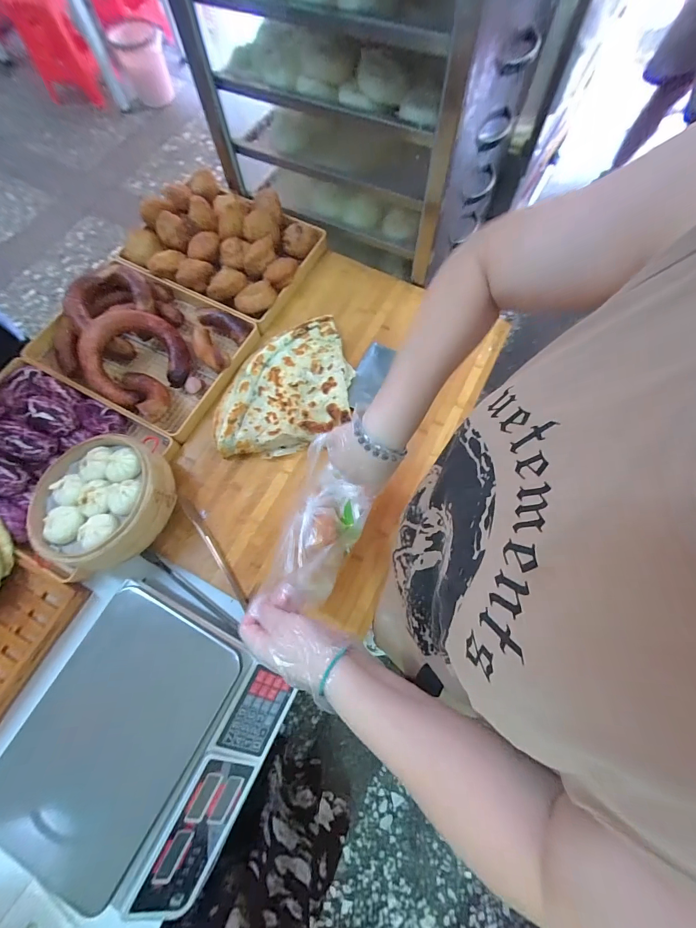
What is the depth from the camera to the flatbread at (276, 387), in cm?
71.0
